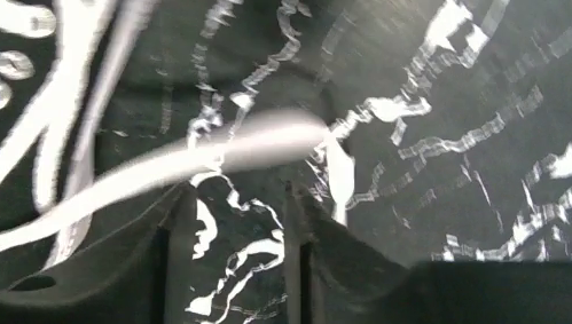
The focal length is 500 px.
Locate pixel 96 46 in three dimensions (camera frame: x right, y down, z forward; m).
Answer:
(-0.051, -0.031, 0.130)

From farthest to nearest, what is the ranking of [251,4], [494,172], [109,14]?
[494,172] → [251,4] → [109,14]

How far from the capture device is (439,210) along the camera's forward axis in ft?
0.754

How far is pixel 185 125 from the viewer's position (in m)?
0.205

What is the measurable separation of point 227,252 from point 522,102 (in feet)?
0.512

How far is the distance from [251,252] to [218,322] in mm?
77

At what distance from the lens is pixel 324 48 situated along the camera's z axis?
0.177 meters

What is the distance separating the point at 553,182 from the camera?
214mm

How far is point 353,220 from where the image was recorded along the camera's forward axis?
0.238 m

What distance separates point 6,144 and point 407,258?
7.51 inches

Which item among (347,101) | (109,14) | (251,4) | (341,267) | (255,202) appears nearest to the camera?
(341,267)

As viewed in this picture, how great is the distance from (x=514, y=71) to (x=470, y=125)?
27 mm

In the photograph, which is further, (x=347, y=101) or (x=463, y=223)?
(x=463, y=223)

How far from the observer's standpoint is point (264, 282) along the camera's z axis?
27.7 centimetres

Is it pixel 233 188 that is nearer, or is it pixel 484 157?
pixel 484 157

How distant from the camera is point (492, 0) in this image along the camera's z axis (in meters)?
0.161

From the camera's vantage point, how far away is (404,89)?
187mm

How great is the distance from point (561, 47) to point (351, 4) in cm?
7.4

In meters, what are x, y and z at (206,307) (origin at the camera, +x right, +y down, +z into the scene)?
(-0.047, 0.086, 0.299)

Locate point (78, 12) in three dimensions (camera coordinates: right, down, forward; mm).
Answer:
(-52, -38, 120)

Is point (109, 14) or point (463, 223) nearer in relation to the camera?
point (109, 14)

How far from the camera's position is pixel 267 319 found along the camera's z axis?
0.304 metres

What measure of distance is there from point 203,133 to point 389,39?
0.277 feet
